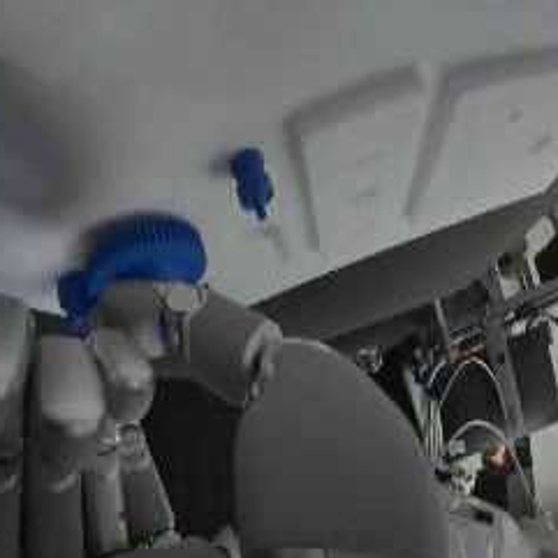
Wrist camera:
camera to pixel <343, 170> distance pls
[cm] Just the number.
13.8

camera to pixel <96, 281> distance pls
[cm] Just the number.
12.3

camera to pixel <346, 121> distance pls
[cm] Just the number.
11.1

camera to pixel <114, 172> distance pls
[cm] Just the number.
9.8

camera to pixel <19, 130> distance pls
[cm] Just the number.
6.5

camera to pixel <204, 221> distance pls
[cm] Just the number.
14.7

